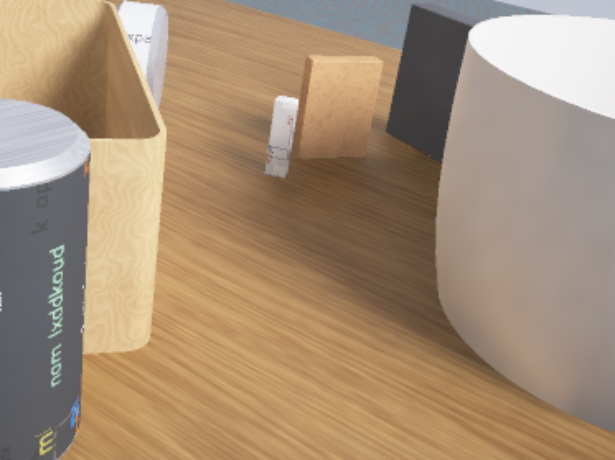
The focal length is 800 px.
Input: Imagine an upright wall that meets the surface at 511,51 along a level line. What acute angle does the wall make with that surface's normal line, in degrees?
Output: roughly 89°
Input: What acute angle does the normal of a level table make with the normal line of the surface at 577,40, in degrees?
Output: roughly 90°
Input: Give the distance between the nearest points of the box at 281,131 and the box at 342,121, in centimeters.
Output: roughly 2.7 cm
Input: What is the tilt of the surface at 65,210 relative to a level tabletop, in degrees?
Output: roughly 90°
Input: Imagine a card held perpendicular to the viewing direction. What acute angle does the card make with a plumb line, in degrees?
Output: roughly 28°
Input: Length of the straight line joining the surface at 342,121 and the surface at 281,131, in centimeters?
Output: roughly 6.2 cm
